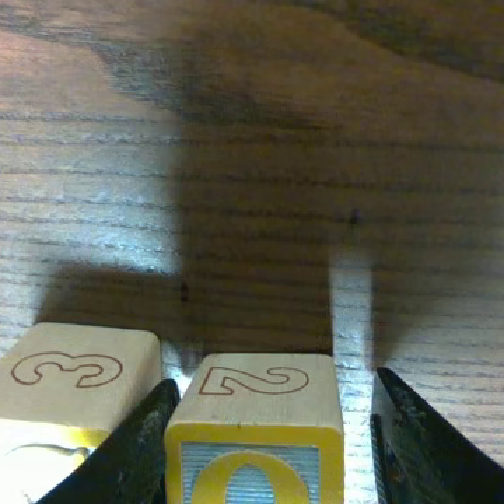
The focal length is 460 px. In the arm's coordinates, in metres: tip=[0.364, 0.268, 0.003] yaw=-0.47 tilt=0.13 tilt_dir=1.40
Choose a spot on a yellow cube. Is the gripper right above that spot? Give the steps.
Yellow cube: at (256, 433)
Spot straight below the gripper: (264, 416)
Offset right in the picture ≈ -0.001 m
Offset up in the picture ≈ 0.011 m (as if seen from straight overhead; perspective puts the point's pixel below the landing spot)
Picture right, in the arm's axes = (cos(yaw), sin(yaw)) = (cos(-0.47), sin(-0.47)) = (0.892, -0.453)
Picture up, in the arm's axes = (-sin(yaw), cos(yaw)) = (0.453, 0.892)
Move = offset right × picture right + offset up × picture up = -0.001 × (0.892, -0.453) + 0.011 × (0.453, 0.892) = (0.004, 0.010) m
Target = tip + move = (0.364, 0.268) + (0.004, 0.010) = (0.368, 0.278) m
Length of the move = √(0.004² + 0.010²) = 0.011 m
Lined up (within 0.02 m)? 0.011 < 0.02, so yes
